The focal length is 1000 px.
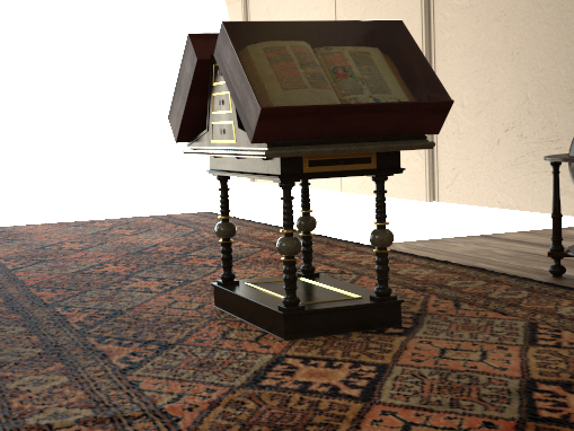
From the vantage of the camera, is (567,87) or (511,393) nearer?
(511,393)

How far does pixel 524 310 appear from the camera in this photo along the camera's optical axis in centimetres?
677

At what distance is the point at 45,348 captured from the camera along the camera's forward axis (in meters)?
6.06

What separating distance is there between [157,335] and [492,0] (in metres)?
9.44

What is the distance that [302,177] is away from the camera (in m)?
6.02

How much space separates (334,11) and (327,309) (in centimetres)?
1310

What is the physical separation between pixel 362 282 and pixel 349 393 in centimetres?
331

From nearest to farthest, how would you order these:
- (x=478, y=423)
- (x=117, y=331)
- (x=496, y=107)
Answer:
(x=478, y=423), (x=117, y=331), (x=496, y=107)

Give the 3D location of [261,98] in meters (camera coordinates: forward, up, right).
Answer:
(5.67, 0.66, -0.15)

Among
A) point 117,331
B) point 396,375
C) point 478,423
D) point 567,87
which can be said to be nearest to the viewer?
point 478,423

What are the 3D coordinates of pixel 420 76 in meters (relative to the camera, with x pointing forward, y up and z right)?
(6.18, 0.85, 0.81)

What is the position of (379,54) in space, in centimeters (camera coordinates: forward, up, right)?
(624, 99, 57)

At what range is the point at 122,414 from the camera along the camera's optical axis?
4570 mm

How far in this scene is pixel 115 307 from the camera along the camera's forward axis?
7382 millimetres

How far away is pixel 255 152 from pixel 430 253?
4.42 metres

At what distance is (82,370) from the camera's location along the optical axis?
18.0 feet

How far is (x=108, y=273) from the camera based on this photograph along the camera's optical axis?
9.14 m

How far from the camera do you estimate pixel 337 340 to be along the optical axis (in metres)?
6.04

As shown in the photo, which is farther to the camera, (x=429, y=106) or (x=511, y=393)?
(x=429, y=106)

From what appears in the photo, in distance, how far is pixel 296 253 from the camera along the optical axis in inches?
239

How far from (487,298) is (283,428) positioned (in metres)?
3.28

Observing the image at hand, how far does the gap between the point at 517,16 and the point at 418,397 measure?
990 cm

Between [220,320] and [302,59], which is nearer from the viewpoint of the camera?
[302,59]
